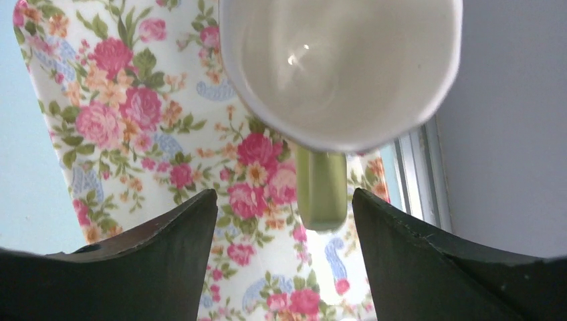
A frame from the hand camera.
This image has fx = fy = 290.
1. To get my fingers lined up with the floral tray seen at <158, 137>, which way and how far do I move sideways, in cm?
9.0 centimetres to the left to line up with the floral tray seen at <158, 137>.
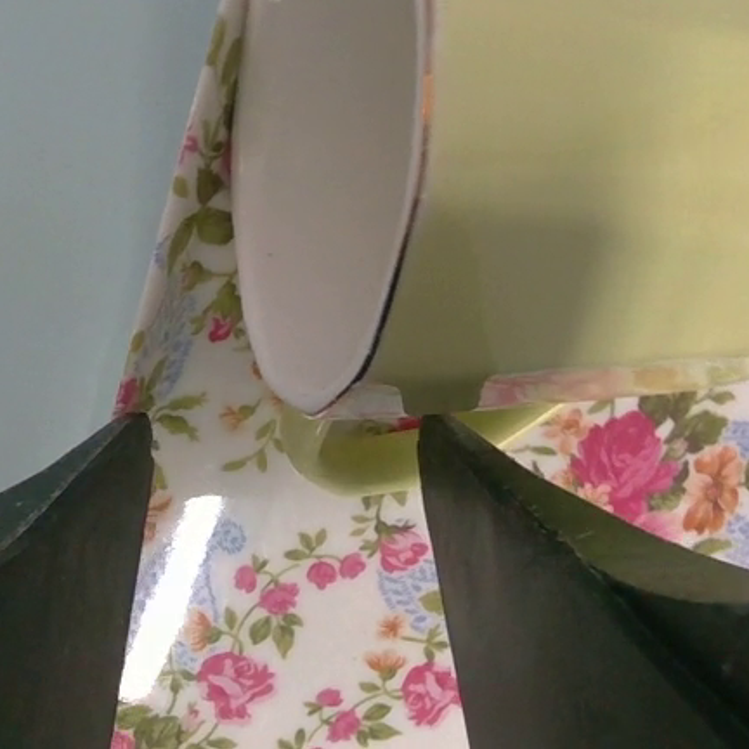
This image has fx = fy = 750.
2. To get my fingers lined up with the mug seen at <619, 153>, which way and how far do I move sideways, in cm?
3.9 centimetres to the right to line up with the mug seen at <619, 153>.
